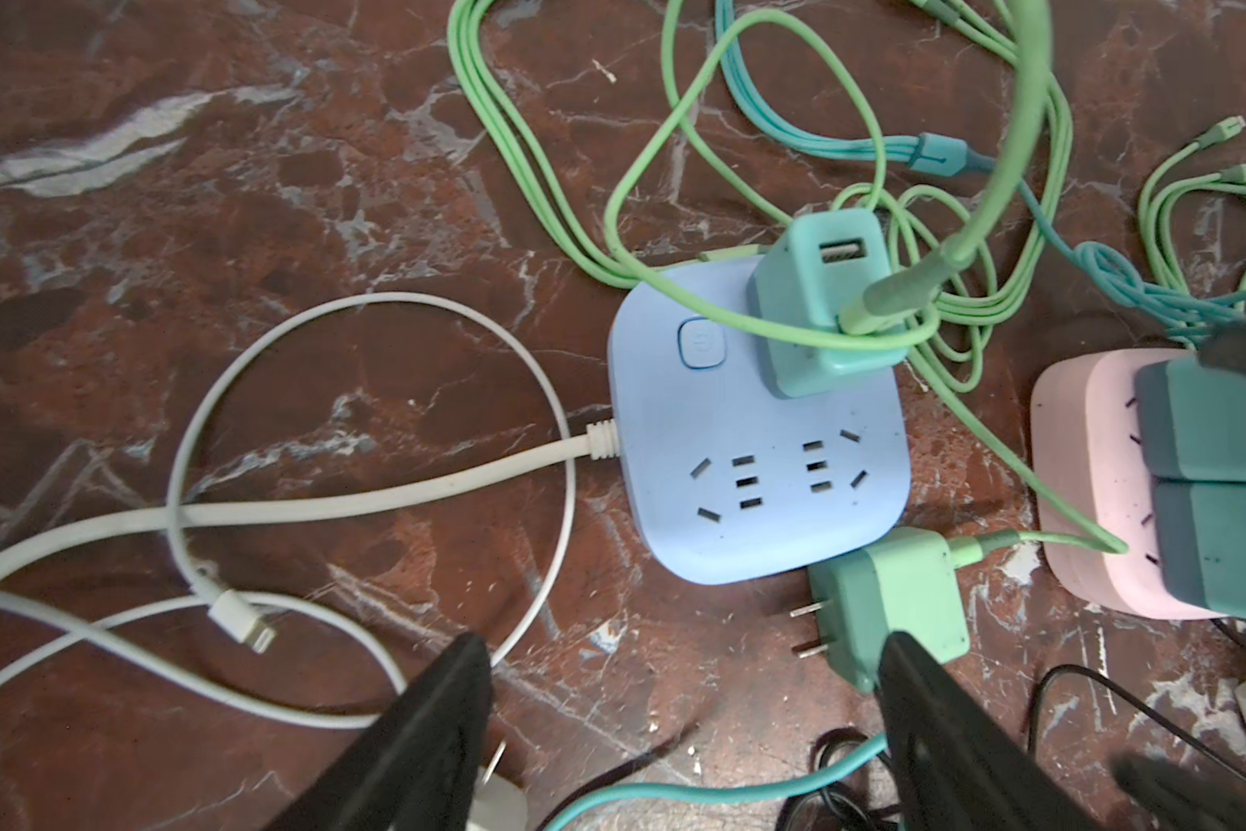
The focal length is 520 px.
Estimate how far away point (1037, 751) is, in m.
0.206
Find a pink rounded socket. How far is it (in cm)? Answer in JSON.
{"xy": [1089, 465], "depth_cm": 19.7}
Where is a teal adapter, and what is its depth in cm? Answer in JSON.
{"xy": [823, 261], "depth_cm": 13.2}
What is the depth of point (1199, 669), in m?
0.228
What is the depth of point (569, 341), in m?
0.192
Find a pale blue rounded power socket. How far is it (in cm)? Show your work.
Pixel: (768, 481)
Edge pixels: (620, 443), (899, 400)
Apparent size = sqrt((899 - 620)^2 + (443 - 400)^2) = 282 px
Actual size ≈ 9.8 cm
Distance = focal length * actual size / apparent size = 520 * 9.8 / 282 = 18.1 cm
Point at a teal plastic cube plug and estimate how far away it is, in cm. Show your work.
Pixel: (885, 587)
Edge pixels: (820, 634), (956, 581)
Apparent size = sqrt((956 - 820)^2 + (634 - 581)^2) = 146 px
Actual size ≈ 5.1 cm
Distance = focal length * actual size / apparent size = 520 * 5.1 / 146 = 18.2 cm
